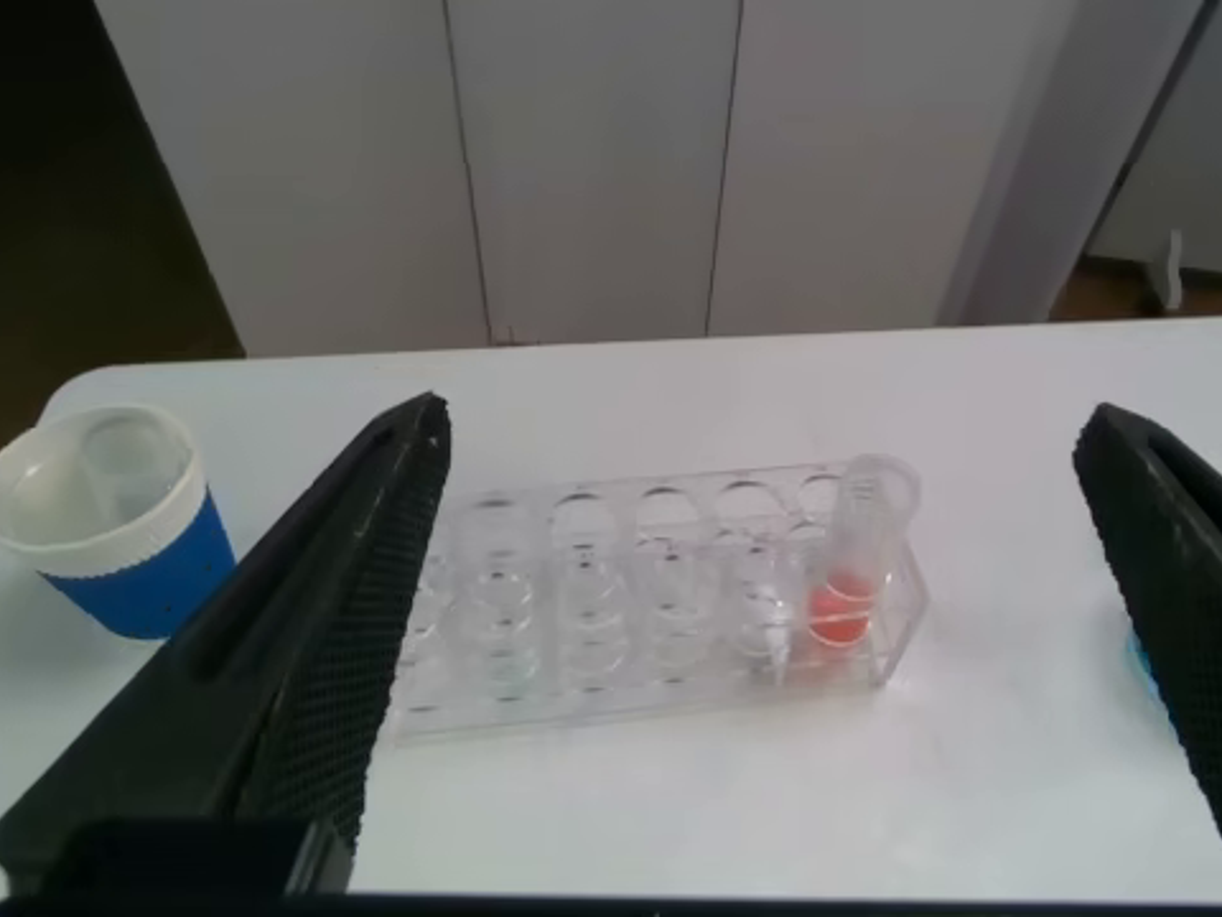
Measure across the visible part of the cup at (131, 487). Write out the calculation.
Physical span ≈ 7.6 cm
Edge pixels: (56, 586), (180, 424)
Apparent span = √((180 − 56)² + (586 − 424)²) = 204 px
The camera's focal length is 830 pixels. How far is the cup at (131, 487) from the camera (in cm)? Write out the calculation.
Depth = focal length × physical span / apparent span = 830 × 7.6 / 204 = 30.9 cm
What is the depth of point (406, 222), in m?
1.25
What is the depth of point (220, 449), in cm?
45.9
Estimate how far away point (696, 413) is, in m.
0.50
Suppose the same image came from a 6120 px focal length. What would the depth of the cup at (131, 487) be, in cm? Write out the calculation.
Depth = focal length × physical span / apparent span = 6120 × 7.6 / 204 = 228.0 cm
